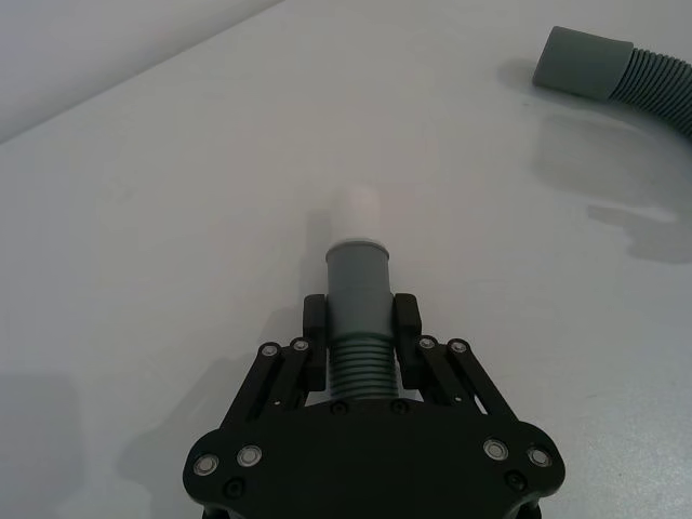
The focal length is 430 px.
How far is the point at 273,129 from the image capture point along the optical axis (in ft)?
0.757

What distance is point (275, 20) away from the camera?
276mm

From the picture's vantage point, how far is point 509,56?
0.842 ft

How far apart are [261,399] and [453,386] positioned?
0.195 ft

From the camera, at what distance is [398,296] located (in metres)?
0.165

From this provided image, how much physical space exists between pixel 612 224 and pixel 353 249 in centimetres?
12.8

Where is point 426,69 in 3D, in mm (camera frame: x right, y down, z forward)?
(47, -110, 244)

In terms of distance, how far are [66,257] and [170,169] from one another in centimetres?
6.5

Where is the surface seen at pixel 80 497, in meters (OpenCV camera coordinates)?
(-0.093, 0.083, 0.148)

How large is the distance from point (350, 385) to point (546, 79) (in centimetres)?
20.2

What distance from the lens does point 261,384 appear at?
13.5 centimetres

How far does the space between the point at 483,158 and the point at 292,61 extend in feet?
0.426

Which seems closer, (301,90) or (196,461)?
(196,461)

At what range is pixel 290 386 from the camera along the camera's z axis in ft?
0.436

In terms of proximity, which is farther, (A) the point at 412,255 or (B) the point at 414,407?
(A) the point at 412,255

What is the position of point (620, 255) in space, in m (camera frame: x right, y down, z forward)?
(0.126, -0.003, 0.193)

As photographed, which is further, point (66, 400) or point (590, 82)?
point (590, 82)

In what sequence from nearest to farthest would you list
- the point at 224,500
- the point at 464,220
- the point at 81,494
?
the point at 224,500, the point at 81,494, the point at 464,220

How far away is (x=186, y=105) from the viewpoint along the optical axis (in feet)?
0.793

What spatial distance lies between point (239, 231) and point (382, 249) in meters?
0.071

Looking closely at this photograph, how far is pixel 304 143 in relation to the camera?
0.226 m

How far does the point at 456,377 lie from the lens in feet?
0.443

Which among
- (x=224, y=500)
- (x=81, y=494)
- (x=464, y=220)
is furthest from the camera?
(x=464, y=220)
